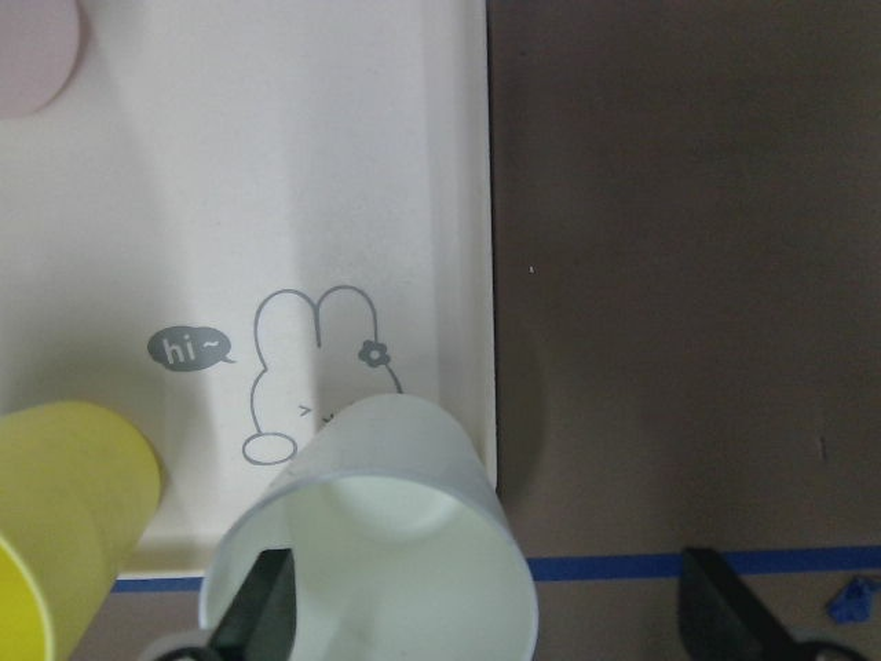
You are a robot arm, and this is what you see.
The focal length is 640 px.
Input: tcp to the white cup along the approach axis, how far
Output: ~7.0 cm.
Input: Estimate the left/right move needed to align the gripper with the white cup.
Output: 3.3 cm left.
